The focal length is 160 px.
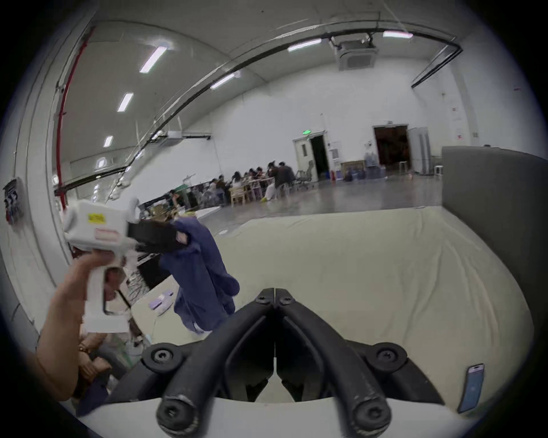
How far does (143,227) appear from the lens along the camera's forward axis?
21.4 centimetres

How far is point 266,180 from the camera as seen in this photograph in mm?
5409

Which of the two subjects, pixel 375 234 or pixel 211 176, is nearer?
pixel 375 234

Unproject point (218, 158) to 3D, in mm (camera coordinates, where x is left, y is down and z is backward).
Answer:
(3100, -3410, -8385)

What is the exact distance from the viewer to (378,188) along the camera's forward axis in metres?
3.872

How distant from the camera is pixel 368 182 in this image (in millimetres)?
4912

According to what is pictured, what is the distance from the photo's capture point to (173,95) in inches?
167.65

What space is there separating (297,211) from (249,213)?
1440 millimetres

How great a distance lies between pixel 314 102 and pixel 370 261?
7.280m

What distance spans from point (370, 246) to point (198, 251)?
836 mm

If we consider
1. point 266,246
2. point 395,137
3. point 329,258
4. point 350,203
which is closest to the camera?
point 329,258

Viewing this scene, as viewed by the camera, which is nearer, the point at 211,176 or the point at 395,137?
the point at 395,137

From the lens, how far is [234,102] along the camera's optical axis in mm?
6867

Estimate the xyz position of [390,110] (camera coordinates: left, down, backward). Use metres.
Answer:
(-4.757, -4.430, -4.482)

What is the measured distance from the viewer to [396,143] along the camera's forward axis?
16.849ft

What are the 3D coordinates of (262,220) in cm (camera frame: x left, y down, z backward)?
(11.6, 1.9, -167.6)

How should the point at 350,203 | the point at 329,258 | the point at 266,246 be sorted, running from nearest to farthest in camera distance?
the point at 329,258
the point at 266,246
the point at 350,203

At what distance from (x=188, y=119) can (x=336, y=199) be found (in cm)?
908.9

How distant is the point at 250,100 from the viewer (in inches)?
257.61

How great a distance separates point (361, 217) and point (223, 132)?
8742mm

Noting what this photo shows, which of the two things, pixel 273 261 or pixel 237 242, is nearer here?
pixel 273 261

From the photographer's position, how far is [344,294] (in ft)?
1.761

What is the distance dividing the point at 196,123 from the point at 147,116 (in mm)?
3748
